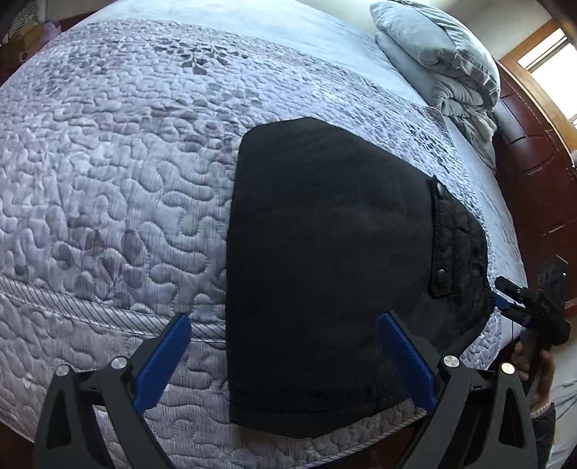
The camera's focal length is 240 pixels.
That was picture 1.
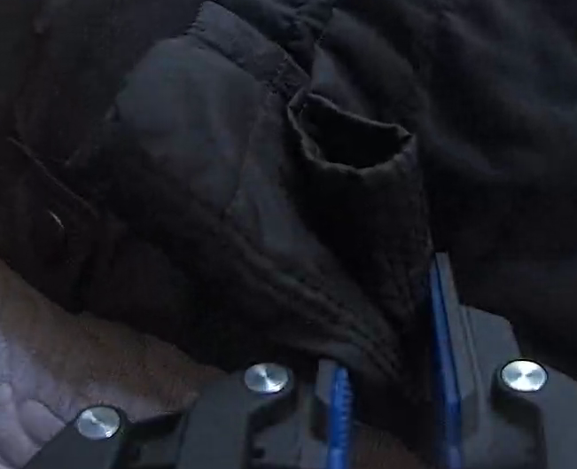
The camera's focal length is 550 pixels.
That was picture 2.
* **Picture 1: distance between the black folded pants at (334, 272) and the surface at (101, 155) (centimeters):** 23
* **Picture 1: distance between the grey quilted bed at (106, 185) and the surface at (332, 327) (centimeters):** 21
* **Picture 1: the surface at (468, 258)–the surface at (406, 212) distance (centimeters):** 13
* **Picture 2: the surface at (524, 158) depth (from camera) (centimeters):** 11
